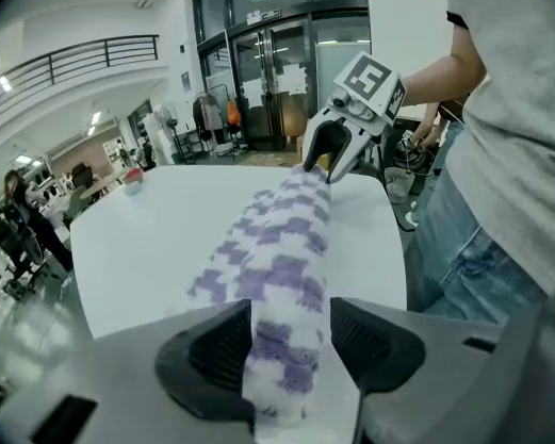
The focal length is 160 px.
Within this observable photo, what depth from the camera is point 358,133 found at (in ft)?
0.68

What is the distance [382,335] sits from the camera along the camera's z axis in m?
0.04

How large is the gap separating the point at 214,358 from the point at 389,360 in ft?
0.22

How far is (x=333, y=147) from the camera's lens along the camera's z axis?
27.5 cm

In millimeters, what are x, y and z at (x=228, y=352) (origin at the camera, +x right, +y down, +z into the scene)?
(-24, 61, 63)

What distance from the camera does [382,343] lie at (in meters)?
0.04

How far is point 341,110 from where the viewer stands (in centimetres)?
20.8

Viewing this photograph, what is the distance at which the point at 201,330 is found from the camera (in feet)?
0.17

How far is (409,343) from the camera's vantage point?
0.03 meters

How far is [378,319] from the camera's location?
0.168 feet

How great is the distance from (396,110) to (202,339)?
304mm

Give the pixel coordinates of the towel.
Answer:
(275, 260)

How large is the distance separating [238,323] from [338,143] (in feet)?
0.99

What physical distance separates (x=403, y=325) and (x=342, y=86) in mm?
274

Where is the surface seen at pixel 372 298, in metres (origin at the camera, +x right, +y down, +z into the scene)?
(0.115, 0.095, 0.167)
